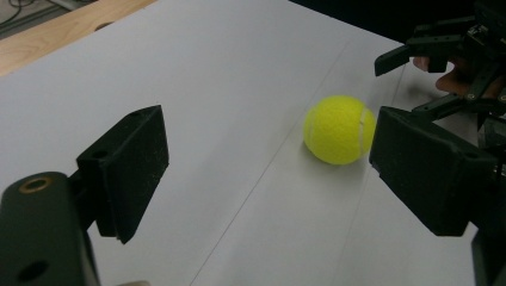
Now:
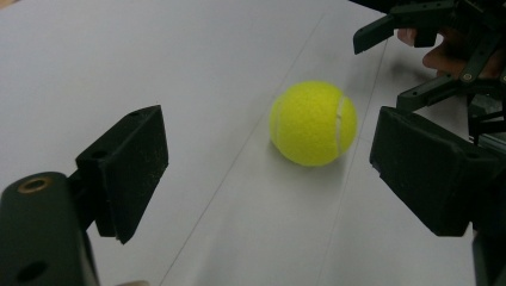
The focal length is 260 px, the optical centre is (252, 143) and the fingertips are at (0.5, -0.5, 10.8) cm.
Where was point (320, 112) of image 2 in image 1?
[347, 119]
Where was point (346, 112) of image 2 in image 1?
[368, 120]
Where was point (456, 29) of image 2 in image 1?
[463, 58]
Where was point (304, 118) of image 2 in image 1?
[334, 123]
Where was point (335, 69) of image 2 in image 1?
[359, 89]
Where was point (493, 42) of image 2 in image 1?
[492, 69]
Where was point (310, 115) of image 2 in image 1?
[338, 121]
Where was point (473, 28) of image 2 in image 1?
[476, 57]
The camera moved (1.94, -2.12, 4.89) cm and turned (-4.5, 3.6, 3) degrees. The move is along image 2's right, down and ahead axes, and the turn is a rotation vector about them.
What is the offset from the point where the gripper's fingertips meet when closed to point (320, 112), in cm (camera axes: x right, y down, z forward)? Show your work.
Match in image 1: (347, 119)
Lens distortion: small
With the camera's turn undone = (347, 119) rotated by (4.5, -3.6, -3) degrees = (328, 94)
Shift in y = 94 - 112 = -18 px
Pixels from centre = 94 - 143 = -49 px
Depth = (focal length · move down - pixels from centre · move ahead) / shift = (260 · (-2.12) - (-49) · 4.89) / (-18) = (-551.2 - (-239.61)) / (-18) = -311.59 / (-18) = 17.3 cm
Right of the camera = (x - centre x) · depth / focal length = (320 - 252) · 17.3 / 260 = 4.5 cm
Down from the camera = (y - centre y) · depth / focal length = (112 - 143) · 17.3 / 260 = -2.1 cm
From the fingertips = (right, down, depth) - fingertips = (4.5, -2.1, 17.3) - (0.5, -0.5, 10.8) = (4.0, -1.6, 6.5) cm
Is that point where the fingertips would close? no
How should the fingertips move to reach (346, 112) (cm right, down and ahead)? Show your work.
Match in image 1: (368, 120)
Lens distortion: small
With the camera's turn undone = (368, 120) rotated by (4.5, -3.6, -3) degrees = (348, 95)
Shift in y = 95 - 112 = -17 px
Pixels from centre = 95 - 143 = -48 px
Depth = (focal length · move down - pixels from centre · move ahead) / shift = (260 · (-2.12) - (-48) · 4.89) / (-17) = (-551.2 - (-234.72)) / (-17) = -316.48 / (-17) = 18.6 cm
Right of the camera = (x - centre x) · depth / focal length = (346 - 252) · 18.6 / 260 = 6.7 cm
Down from the camera = (y - centre y) · depth / focal length = (112 - 143) · 18.6 / 260 = -2.2 cm
From the fingertips = (right, down, depth) - fingertips = (6.7, -2.2, 18.6) - (0.5, -0.5, 10.8) = (6.2, -1.7, 7.8) cm
Is that point where the fingertips would close? no
